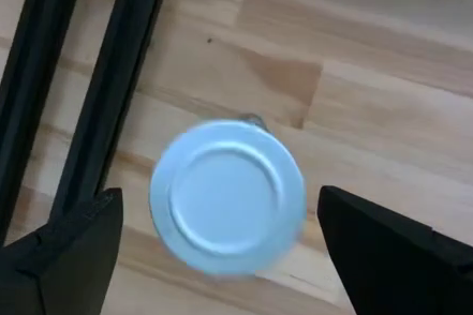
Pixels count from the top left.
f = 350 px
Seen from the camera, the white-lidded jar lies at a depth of 9.7 cm.
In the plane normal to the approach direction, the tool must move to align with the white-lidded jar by 0.0 cm right and 0.7 cm up.
